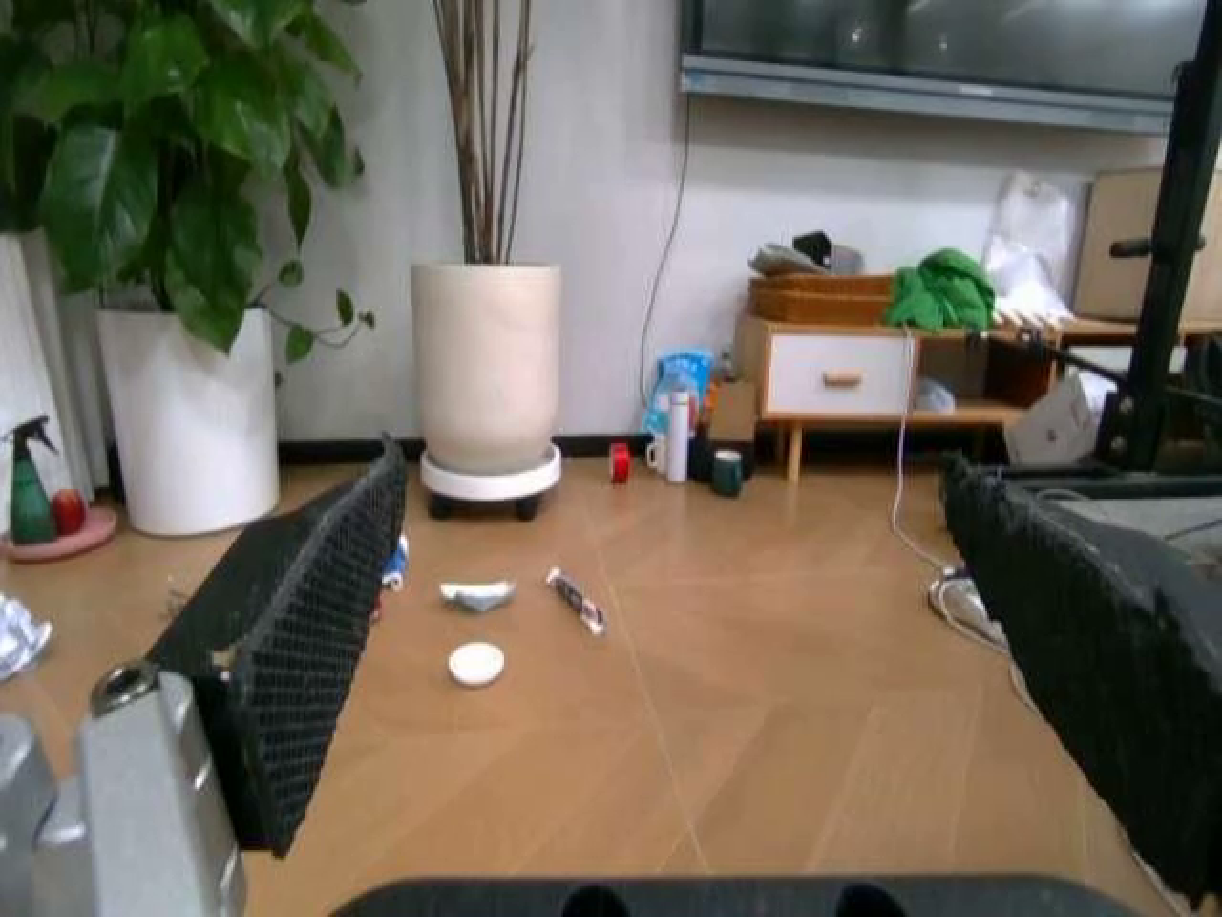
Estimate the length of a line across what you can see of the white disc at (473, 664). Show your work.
True size ≈ 9.2 cm
Edges: (449, 664), (503, 664)
Size in pixels = 503 - 449 = 54 px
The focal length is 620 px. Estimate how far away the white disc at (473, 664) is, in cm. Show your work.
Distance = focal length × true size / size in pixels = 620 × 9.2 / 54 = 105.6 cm
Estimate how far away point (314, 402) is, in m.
2.001
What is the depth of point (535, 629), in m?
1.200
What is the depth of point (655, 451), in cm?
200.0
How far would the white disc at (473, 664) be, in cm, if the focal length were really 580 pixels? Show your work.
Distance = focal length × true size / size in pixels = 580 × 9.2 / 54 = 98.8 cm
